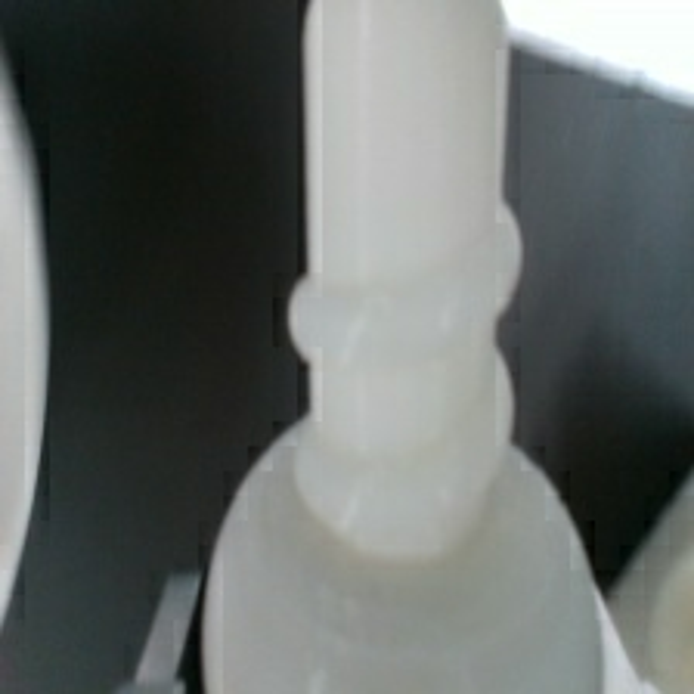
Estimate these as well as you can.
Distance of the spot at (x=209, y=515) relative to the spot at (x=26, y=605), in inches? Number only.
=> 2.7
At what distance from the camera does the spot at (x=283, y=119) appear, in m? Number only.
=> 0.136
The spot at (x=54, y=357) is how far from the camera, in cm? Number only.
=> 14.9
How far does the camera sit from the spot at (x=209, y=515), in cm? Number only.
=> 16.2
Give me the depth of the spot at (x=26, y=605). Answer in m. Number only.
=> 0.169
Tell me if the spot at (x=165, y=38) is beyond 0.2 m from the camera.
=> Nope
